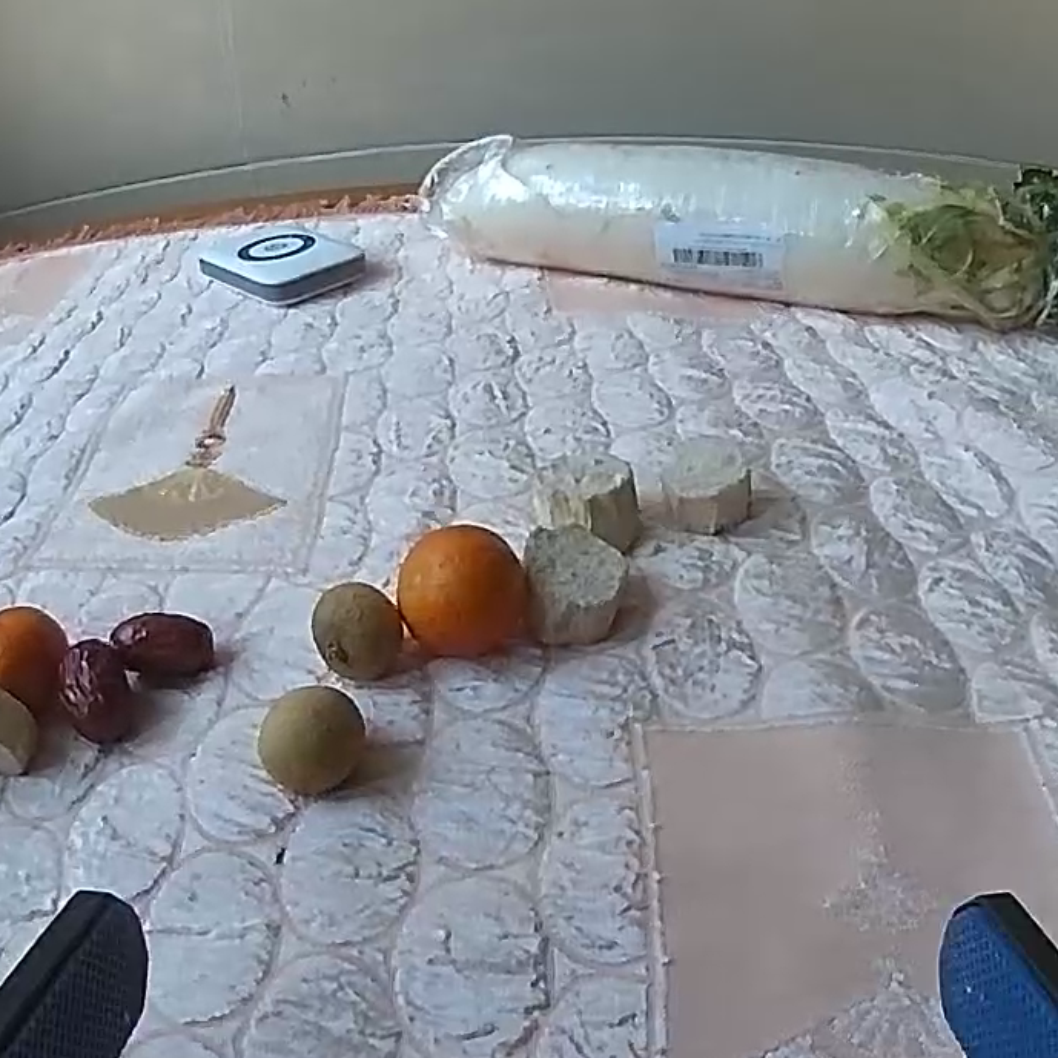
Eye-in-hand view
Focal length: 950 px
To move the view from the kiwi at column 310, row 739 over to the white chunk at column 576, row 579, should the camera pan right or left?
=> Right.
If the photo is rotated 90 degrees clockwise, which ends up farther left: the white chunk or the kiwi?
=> The kiwi.
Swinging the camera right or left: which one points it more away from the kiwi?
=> Right.
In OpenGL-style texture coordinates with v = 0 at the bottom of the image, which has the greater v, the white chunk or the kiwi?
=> The white chunk.
